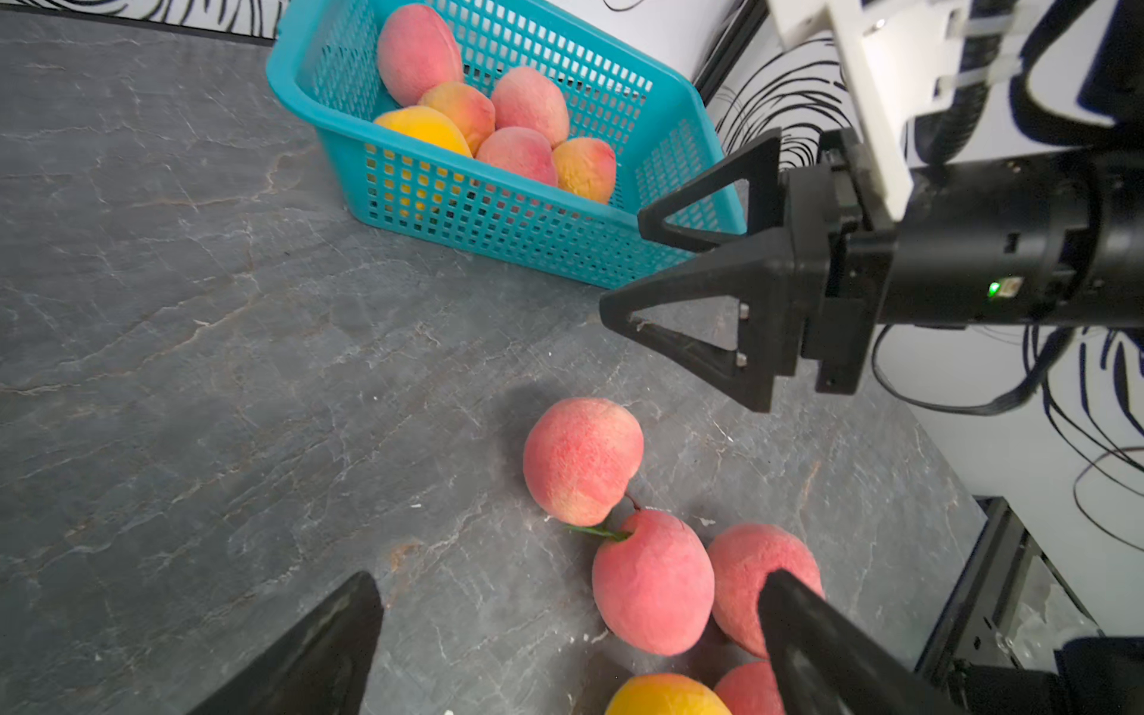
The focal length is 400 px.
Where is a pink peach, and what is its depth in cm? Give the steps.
Location: (530, 102)
Edge pixels: (493, 90), (569, 117)
Apparent size = √((569 - 493)² + (117 - 90)²) = 81 px
Actual size ≈ 7.5 cm
Depth = focal length · actual size / apparent size = 400 · 7.5 / 81 = 37.0 cm
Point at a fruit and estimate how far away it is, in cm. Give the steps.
Location: (653, 577)
Edge pixels: (612, 631), (700, 540)
Apparent size = √((700 - 612)² + (631 - 540)²) = 127 px
Actual size ≈ 7.1 cm
Depth = focal length · actual size / apparent size = 400 · 7.1 / 127 = 22.4 cm
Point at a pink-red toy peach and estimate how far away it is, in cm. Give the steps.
Location: (419, 53)
Edge pixels: (378, 69), (451, 34)
Apparent size = √((451 - 378)² + (69 - 34)²) = 81 px
Actual size ≈ 7.1 cm
Depth = focal length · actual size / apparent size = 400 · 7.1 / 81 = 35.1 cm
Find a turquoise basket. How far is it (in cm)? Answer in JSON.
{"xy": [423, 192], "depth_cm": 28.1}
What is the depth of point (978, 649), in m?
0.381
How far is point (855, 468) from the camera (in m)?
0.442
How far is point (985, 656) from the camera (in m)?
0.381
